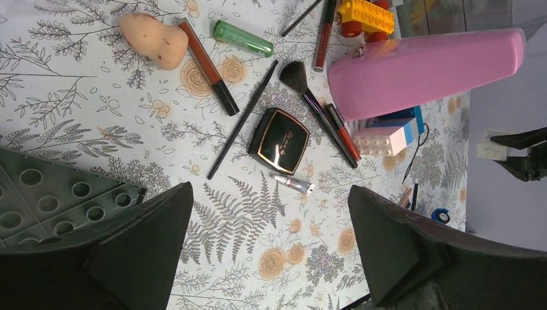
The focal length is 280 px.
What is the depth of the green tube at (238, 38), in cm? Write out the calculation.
Real span ≈ 6.9 cm
Edges: (214, 27), (272, 53)
Apparent span = √((272 − 214)² + (53 − 27)²) = 64 px
Distance = focal length × real span / apparent span = 280 × 6.9 / 64 = 30.2 cm
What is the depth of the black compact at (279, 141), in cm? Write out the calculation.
Real span ≈ 6.7 cm
Edges: (267, 166), (292, 116)
Apparent span = √((292 − 267)² + (166 − 116)²) = 56 px
Distance = focal length × real span / apparent span = 280 × 6.7 / 56 = 33.5 cm
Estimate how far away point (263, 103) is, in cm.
33.2
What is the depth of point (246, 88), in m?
0.317
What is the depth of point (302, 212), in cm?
37.9
